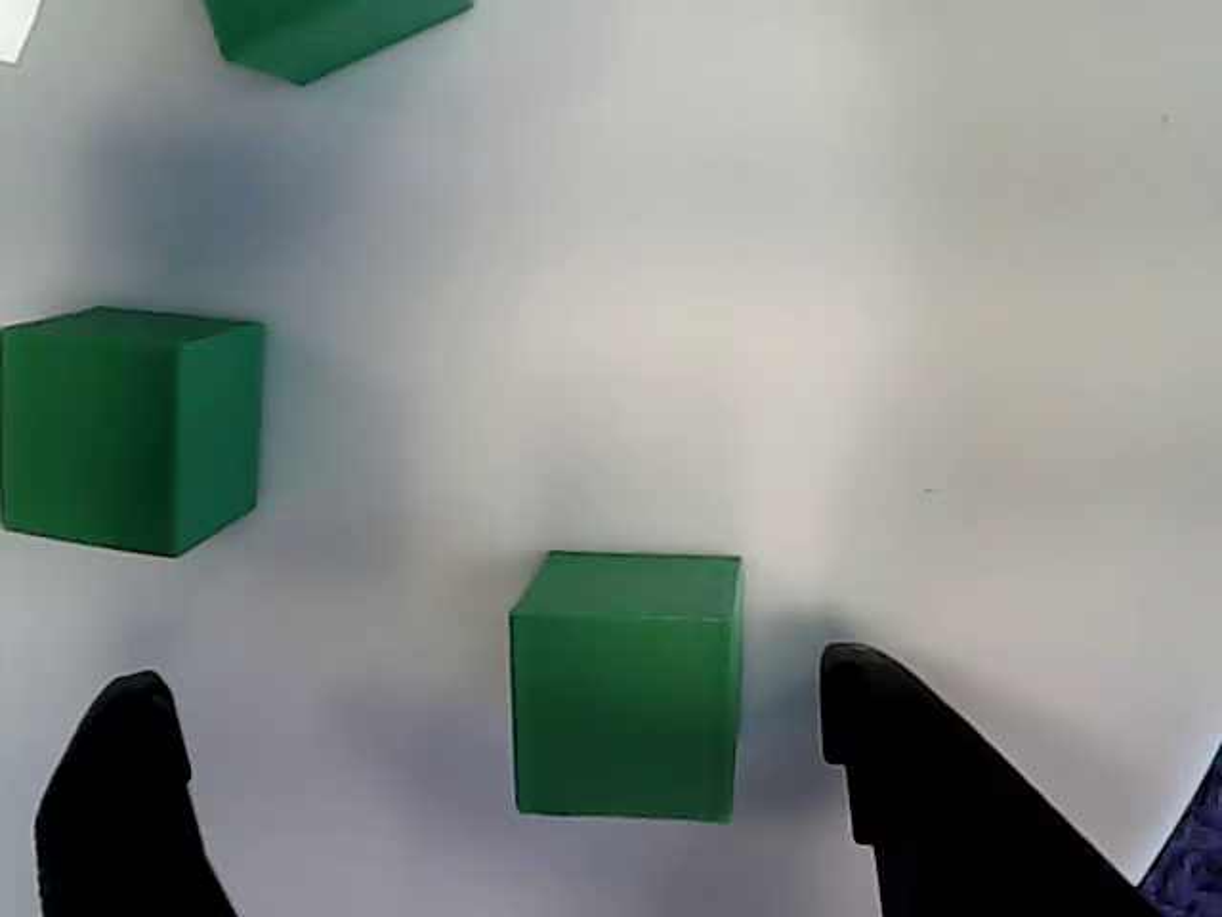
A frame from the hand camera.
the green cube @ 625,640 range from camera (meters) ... 0.09
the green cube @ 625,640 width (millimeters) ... 21
